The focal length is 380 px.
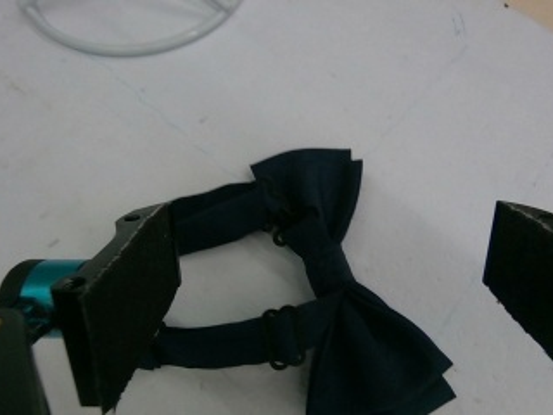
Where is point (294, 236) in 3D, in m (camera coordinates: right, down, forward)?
(0.007, 0.011, 0.150)

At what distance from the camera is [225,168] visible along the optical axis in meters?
0.181

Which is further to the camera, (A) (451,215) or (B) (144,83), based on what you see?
(B) (144,83)

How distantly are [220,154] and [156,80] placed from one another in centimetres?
5.9

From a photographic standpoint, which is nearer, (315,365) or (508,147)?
(315,365)

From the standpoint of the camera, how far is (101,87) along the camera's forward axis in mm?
200

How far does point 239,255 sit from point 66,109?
119 mm

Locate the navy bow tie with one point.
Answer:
[332,286]

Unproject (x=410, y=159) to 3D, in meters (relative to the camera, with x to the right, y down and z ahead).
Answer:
(0.066, -0.024, 0.183)

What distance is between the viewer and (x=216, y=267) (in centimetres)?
16.1

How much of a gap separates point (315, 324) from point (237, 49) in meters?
0.157

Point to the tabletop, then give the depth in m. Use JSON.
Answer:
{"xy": [444, 104], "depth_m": 0.197}

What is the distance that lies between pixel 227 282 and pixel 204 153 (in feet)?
0.213

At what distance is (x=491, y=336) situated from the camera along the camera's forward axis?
150mm

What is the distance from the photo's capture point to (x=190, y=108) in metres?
0.195

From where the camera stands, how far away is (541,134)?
0.624 feet

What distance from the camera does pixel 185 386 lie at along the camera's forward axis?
0.470ft

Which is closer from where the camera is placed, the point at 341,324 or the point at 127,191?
the point at 341,324

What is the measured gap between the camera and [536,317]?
81mm
